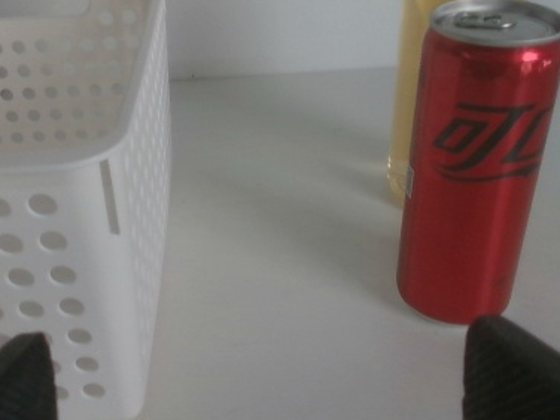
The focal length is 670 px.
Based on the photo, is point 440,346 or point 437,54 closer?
point 437,54

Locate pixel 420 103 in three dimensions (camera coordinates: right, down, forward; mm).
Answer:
(58, -44, 280)

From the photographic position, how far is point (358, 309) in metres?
0.342

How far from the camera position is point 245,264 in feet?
1.221

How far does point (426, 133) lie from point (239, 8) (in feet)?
1.097

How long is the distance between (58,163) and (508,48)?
0.161m

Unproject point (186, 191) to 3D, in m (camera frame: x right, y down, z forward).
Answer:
(-0.061, -0.012, 0.436)

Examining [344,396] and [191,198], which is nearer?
[344,396]

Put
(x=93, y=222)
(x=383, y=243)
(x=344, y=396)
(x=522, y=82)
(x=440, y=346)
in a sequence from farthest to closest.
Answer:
(x=383, y=243) > (x=440, y=346) > (x=344, y=396) > (x=522, y=82) > (x=93, y=222)

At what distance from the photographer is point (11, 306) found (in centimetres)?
23.7

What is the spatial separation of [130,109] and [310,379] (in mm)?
147

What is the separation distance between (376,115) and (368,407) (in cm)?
29.1

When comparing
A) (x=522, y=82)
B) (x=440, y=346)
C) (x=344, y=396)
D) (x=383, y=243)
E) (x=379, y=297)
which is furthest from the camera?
(x=383, y=243)

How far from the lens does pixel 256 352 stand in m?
0.315

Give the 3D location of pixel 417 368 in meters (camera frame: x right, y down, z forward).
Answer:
(0.061, 0.071, 0.308)

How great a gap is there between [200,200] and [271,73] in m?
0.217

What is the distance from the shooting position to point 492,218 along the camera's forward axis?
0.288 m

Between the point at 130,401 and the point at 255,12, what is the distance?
1.265 feet

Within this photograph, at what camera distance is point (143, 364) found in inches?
11.18

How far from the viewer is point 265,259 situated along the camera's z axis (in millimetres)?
376

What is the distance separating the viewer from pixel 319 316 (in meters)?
0.336

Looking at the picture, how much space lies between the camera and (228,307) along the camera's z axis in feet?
1.119

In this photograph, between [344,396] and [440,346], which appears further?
[440,346]
